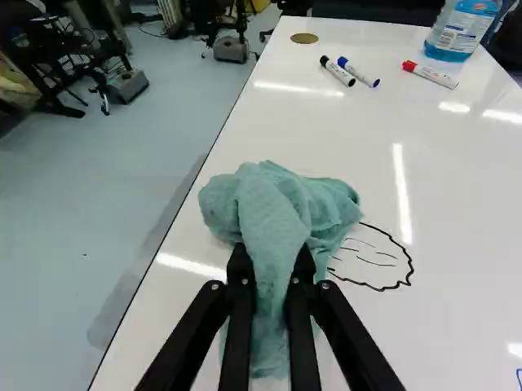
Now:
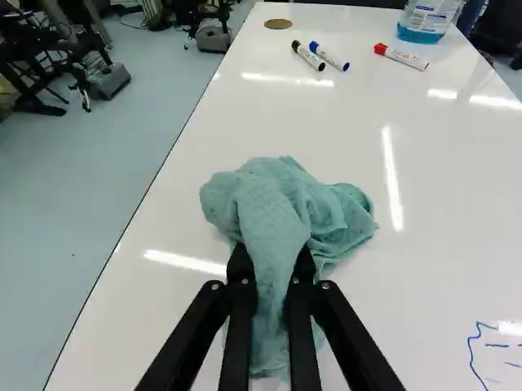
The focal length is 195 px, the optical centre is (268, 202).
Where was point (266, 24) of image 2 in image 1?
[293, 38]
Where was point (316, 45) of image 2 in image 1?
[345, 60]
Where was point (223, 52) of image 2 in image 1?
[240, 62]
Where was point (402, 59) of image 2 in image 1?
[431, 77]
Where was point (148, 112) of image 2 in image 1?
[164, 117]
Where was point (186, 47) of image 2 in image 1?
[203, 56]
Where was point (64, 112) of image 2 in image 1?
[83, 114]
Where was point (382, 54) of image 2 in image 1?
[411, 71]
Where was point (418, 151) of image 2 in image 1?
[456, 173]
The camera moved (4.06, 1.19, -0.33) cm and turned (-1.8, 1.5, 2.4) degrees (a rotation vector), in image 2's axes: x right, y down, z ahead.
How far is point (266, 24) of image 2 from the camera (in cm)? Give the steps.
Same point in image 1: (293, 38)
Lens distortion: small
Without the rotation = (293, 38) rotated by (1.8, -1.5, -2.4) degrees = (281, 27)
Parallax in x = 281 − 266 = 15 px
Pixels from centre = 281 − 268 = 13 px
Depth = (focal length × move right − pixels from centre × move ahead) ÷ parallax = (195 × 4.06 − 13 × (-0.33)) ÷ 15 = (791.7 − (-4.29)) ÷ 15 = 795.99 ÷ 15 = 53.1 cm
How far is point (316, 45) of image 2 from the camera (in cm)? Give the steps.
Same point in image 1: (345, 60)
Lens distortion: small
Without the rotation = (345, 60) rotated by (1.8, -1.5, -2.4) degrees = (335, 49)
Parallax in x = 335 − 316 = 19 px
Pixels from centre = 335 − 268 = 67 px
Depth = (focal length × move right − pixels from centre × move ahead) ÷ parallax = (195 × 4.06 − 67 × (-0.33)) ÷ 19 = (791.7 − (-22.11)) ÷ 19 = 813.81 ÷ 19 = 42.8 cm
